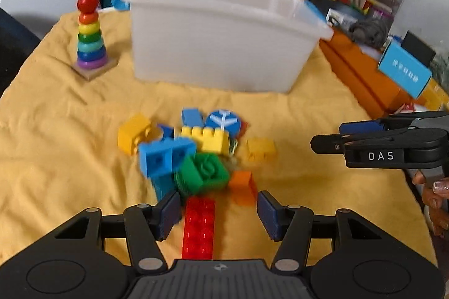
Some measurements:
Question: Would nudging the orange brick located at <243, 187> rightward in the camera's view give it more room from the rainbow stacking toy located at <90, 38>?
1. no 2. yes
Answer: 2

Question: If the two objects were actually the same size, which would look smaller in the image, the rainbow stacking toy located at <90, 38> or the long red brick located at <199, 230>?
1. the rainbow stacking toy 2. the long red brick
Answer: 1

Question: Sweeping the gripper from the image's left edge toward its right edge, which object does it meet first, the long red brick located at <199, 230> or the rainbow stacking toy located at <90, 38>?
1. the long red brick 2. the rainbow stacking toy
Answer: 2

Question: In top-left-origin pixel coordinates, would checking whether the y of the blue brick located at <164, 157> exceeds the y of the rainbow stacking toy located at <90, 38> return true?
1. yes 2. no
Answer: 1

